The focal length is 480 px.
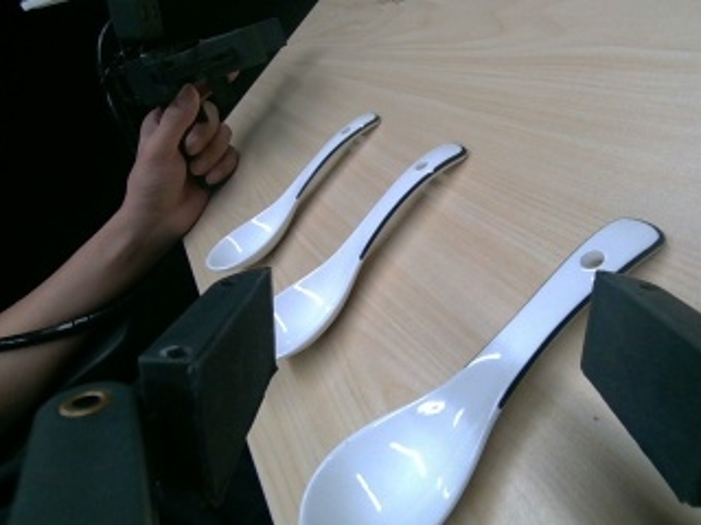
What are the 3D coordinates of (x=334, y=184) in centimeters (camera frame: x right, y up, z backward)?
(-0.9, 4.6, -28.5)

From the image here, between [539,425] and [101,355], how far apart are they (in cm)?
37.6

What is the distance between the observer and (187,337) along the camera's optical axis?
7.2 centimetres

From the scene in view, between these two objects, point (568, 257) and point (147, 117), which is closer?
point (568, 257)

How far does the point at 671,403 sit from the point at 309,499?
0.108 m

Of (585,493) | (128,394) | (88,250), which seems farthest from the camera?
(88,250)

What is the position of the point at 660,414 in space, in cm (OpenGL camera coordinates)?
(5.0, -2.5, -7.3)

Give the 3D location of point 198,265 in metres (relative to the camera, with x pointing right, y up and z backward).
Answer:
(-0.114, -0.003, -0.368)

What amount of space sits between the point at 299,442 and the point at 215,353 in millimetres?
137

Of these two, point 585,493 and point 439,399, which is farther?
point 439,399

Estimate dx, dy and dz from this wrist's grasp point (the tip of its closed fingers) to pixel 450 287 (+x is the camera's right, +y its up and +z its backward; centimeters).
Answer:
(2.1, -0.3, -6.7)

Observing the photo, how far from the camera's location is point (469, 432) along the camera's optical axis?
13.2 cm

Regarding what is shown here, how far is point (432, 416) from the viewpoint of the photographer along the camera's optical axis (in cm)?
14.1

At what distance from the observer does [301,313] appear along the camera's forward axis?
0.704ft

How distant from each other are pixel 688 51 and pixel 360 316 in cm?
15.6

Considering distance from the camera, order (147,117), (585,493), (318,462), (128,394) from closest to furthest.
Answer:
(128,394), (585,493), (318,462), (147,117)

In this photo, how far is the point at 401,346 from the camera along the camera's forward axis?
0.181 meters

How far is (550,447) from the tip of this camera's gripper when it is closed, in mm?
59

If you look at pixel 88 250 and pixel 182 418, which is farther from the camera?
pixel 88 250

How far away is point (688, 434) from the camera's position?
0.066 metres

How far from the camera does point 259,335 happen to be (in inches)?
3.60

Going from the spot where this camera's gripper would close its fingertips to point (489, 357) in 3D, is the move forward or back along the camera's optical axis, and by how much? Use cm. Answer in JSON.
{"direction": "forward", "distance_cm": 2.8}

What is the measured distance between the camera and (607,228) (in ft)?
0.456

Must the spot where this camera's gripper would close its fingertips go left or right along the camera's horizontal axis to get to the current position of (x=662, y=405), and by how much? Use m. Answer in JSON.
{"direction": "right", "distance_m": 0.033}

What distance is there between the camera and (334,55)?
40.1cm

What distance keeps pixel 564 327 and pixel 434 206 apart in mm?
88

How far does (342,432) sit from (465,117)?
15.4cm
